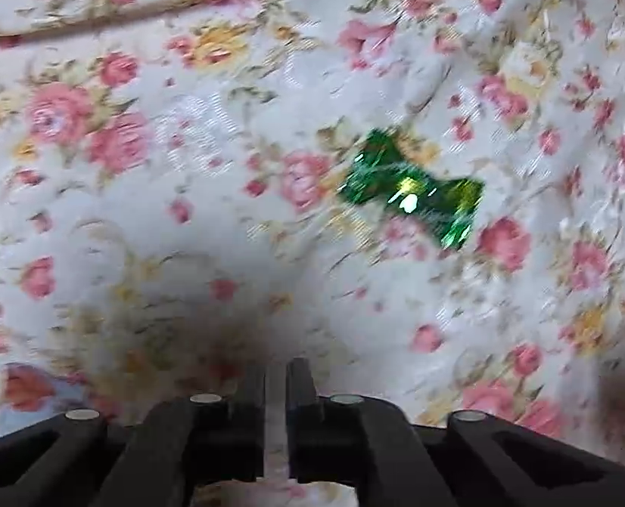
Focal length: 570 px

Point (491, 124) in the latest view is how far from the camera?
0.241 m
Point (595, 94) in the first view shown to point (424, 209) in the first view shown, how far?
0.116 m
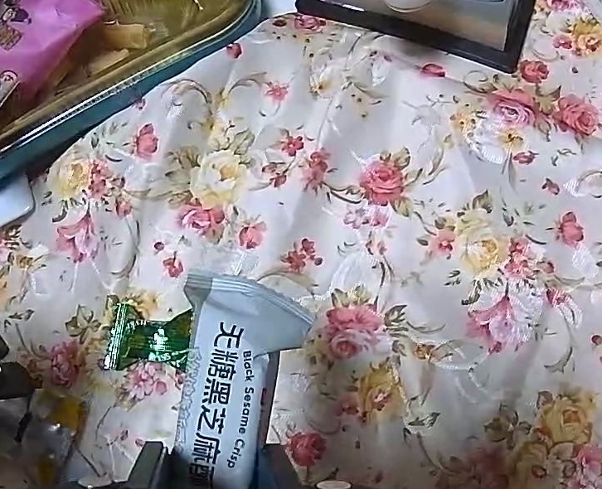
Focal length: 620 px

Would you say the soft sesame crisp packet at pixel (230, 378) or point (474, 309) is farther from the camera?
point (474, 309)
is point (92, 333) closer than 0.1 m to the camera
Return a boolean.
false
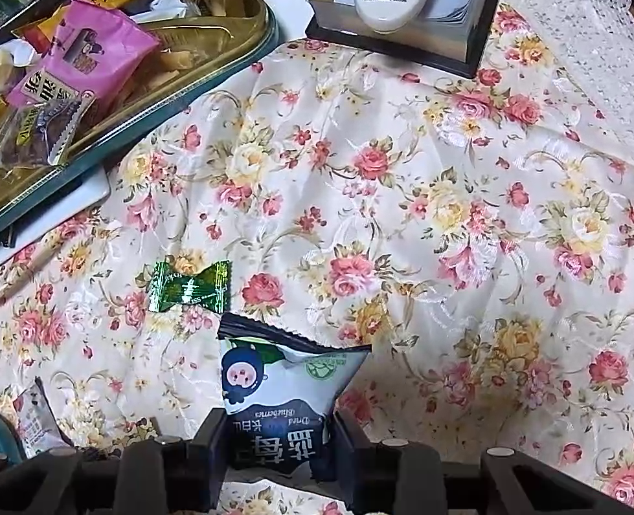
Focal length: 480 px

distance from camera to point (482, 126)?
0.281 m
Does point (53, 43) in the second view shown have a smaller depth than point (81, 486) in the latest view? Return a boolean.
false
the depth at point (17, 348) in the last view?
0.322 m
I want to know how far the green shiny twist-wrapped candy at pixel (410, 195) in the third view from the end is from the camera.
0.228 m
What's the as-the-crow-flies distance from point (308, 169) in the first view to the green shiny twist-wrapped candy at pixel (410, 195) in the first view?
0.043 m
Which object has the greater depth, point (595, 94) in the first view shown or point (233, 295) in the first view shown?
point (595, 94) in the first view shown
